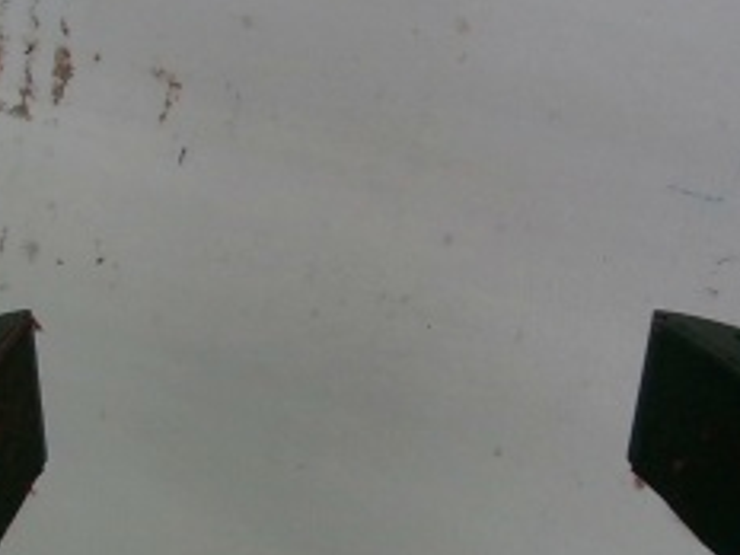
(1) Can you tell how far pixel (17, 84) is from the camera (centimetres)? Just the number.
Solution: 19.2
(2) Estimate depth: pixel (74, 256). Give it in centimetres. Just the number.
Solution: 20.0
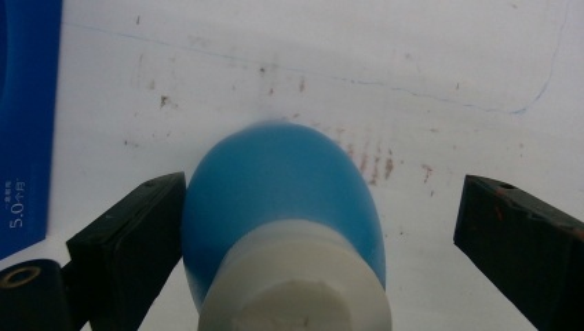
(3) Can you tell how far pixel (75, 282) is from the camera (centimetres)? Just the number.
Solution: 6.3
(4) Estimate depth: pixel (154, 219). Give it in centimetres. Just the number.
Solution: 7.9
